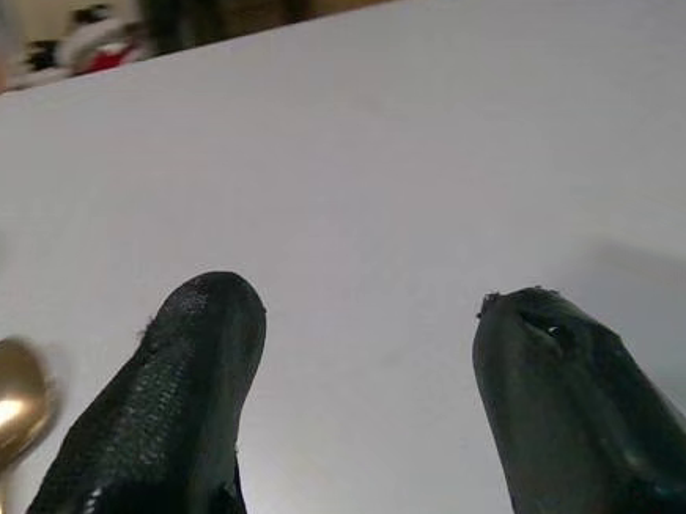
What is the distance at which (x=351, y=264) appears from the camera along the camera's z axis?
320 mm

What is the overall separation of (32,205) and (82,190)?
3.3 cm

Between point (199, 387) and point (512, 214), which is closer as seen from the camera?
point (199, 387)

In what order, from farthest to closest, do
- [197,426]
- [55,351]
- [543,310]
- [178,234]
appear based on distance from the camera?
[178,234] → [55,351] → [543,310] → [197,426]

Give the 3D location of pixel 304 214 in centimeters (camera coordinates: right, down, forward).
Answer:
(-2.2, -2.4, 36.4)

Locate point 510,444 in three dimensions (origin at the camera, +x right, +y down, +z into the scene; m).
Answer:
(0.023, 0.026, 0.091)

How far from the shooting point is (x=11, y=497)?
229 mm

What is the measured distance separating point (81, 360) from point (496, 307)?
23.6 centimetres

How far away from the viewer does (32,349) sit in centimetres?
27.8

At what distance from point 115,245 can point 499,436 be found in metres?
0.307

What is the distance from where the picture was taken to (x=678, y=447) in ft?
0.209

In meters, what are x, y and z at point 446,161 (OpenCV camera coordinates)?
(0.062, -0.058, 0.393)

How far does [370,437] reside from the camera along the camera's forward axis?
231 millimetres

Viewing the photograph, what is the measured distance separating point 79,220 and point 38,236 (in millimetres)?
26

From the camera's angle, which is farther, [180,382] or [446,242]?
[446,242]

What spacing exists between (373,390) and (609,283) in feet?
0.382

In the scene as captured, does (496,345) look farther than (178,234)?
No

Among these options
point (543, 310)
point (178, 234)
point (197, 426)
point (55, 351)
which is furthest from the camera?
point (178, 234)

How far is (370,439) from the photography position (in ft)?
0.759

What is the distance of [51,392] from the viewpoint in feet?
0.860

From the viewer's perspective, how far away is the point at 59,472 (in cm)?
6.1

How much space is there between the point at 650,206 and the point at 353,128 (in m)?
0.200

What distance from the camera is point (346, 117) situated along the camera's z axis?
0.465 metres
